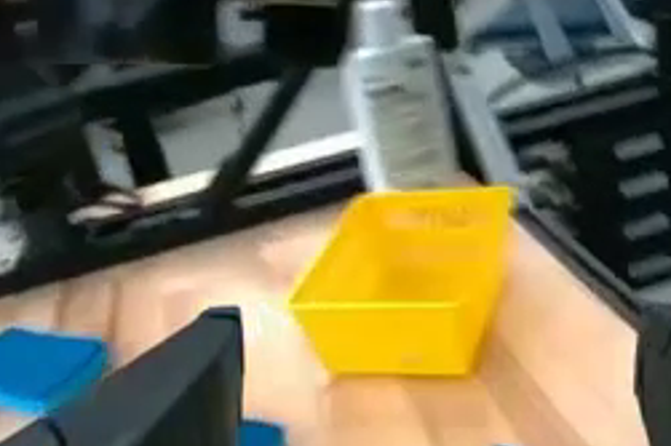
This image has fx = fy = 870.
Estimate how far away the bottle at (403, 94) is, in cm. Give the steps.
Real size ≈ 7.3 cm
Edges: (348, 105), (442, 87)
Apparent size = √((442 − 348)² + (105 − 87)²) = 96 px
Distance from the camera = focal length × real size ÷ apparent size = 870 × 7.3 ÷ 96 = 66.2 cm
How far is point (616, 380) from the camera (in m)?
0.47
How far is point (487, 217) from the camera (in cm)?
59.3
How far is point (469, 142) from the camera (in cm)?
76.9
